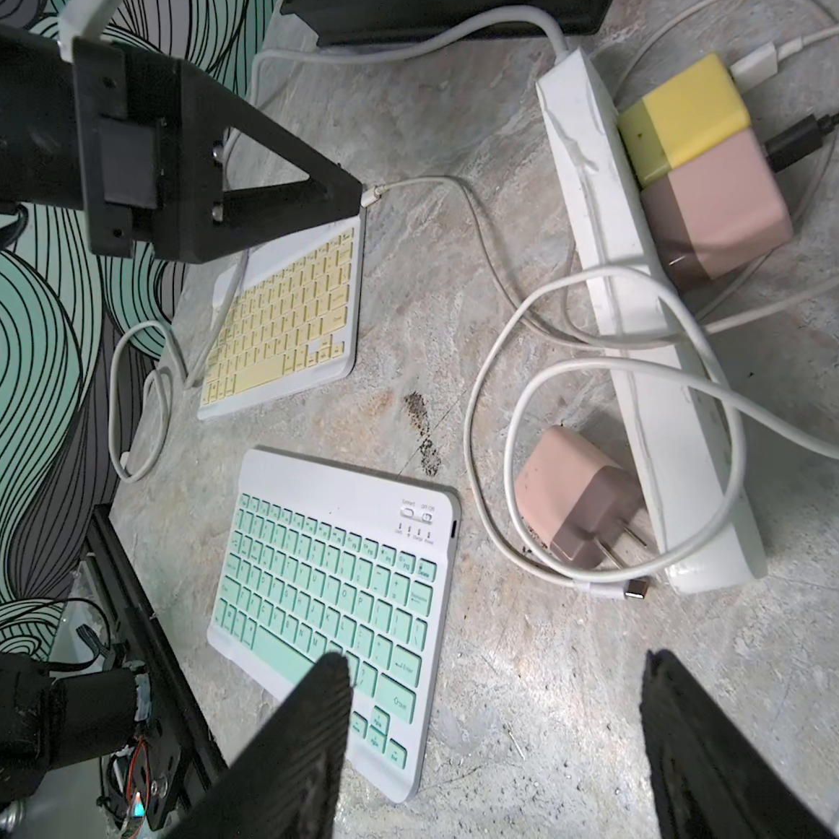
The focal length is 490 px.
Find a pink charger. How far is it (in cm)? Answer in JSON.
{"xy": [715, 205], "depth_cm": 18.5}
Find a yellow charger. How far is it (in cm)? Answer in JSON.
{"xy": [692, 112], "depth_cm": 19.9}
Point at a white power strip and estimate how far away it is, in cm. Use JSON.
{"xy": [677, 434], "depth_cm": 16.1}
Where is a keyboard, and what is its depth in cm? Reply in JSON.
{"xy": [340, 542], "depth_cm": 32.0}
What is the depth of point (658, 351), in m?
0.171
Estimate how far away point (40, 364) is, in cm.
57.4
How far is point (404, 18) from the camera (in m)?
0.367
